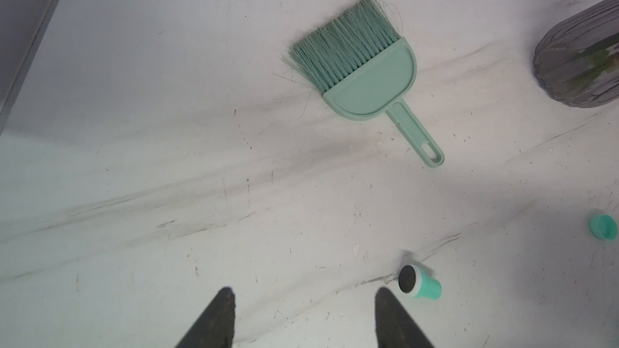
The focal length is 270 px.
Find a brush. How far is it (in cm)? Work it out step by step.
Pixel: (355, 58)
Endpoints: (326, 23), (428, 165)
Span in pixels = sqrt((428 - 326)^2 + (165 - 23)^2) = 175 px
Physical span: about 18.5 cm
Depth = focal length * physical span / span in pixels = 270 * 18.5 / 175 = 28.5 cm
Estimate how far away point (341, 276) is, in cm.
25.7
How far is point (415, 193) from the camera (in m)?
0.284
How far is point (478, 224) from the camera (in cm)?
28.6
